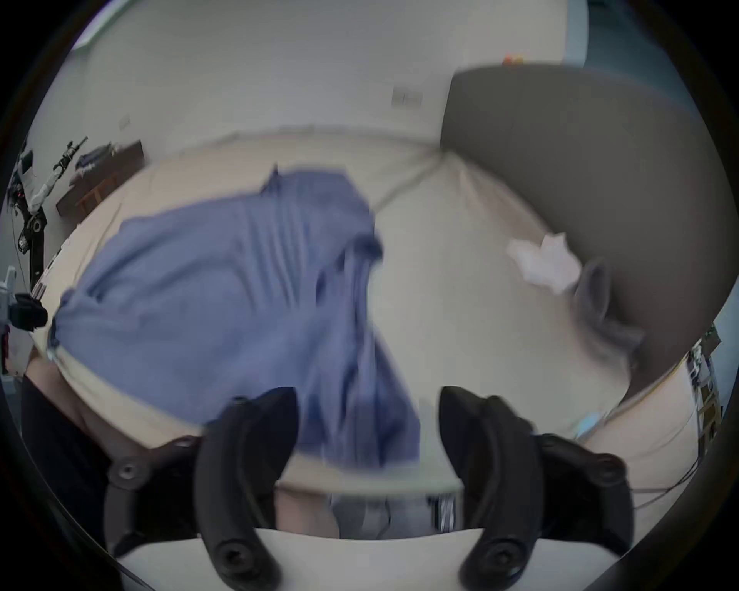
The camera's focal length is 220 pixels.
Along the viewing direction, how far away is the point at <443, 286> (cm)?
27.1 centimeters

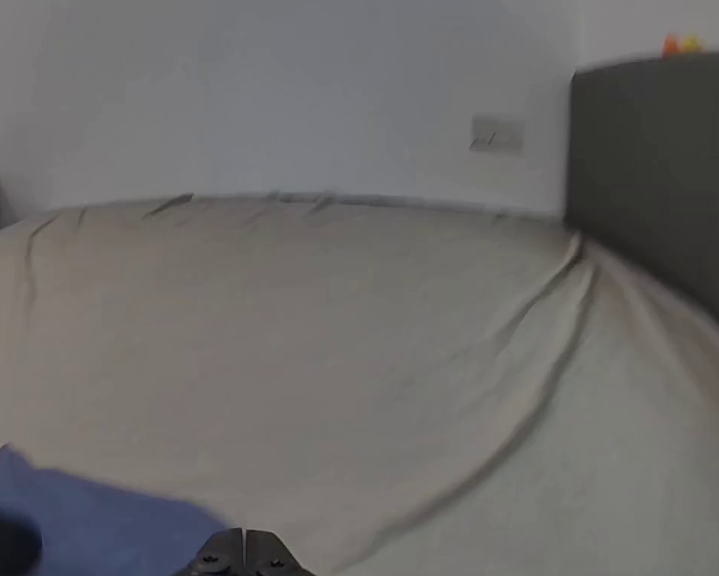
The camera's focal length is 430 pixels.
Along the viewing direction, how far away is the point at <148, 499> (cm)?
26.2 centimeters

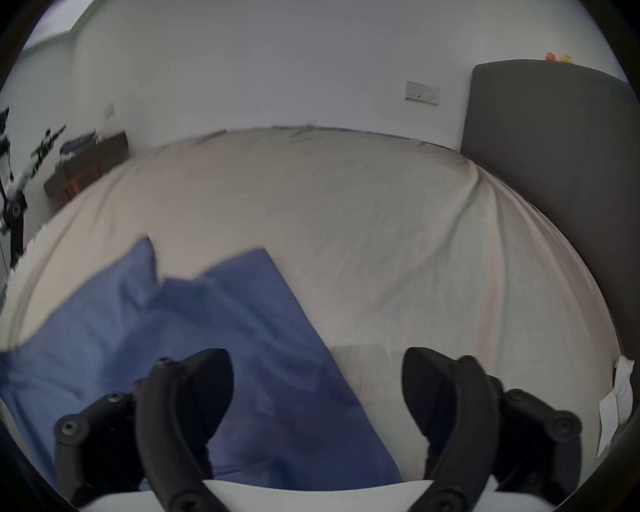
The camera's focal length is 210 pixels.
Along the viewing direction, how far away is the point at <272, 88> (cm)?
80.0 centimeters

